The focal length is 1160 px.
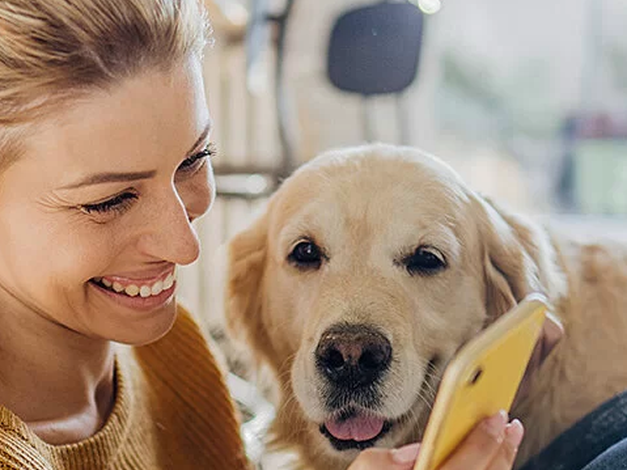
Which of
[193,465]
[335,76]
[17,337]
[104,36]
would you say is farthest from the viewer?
[335,76]

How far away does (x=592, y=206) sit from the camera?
189 inches

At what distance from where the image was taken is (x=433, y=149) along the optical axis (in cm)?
443

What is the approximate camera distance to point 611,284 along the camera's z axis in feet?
5.01

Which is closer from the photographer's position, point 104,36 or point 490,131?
point 104,36

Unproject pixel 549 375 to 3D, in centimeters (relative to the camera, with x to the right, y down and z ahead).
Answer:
(29, 17, 145)

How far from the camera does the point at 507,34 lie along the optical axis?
4.62 metres

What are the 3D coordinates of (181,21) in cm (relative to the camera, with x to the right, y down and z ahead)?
(-10, -17, 90)

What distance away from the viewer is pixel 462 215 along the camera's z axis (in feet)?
4.30

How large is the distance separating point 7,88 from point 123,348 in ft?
1.53

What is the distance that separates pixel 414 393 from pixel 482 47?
3.55 m

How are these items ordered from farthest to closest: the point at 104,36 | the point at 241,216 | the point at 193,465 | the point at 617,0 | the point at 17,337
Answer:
the point at 617,0 → the point at 241,216 → the point at 193,465 → the point at 17,337 → the point at 104,36

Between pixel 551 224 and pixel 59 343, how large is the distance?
2.60 feet

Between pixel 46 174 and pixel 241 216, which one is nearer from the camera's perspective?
pixel 46 174

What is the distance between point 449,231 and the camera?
1287 millimetres

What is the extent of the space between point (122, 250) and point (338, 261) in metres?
0.43

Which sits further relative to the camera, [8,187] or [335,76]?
[335,76]

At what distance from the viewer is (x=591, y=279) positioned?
1.53 m

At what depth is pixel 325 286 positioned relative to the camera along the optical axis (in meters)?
1.27

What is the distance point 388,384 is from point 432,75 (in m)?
3.32

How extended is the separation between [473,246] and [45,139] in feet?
2.03

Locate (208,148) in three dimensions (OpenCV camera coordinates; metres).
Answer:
(-0.09, -0.07, 0.98)

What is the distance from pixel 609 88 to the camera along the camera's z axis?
470 centimetres
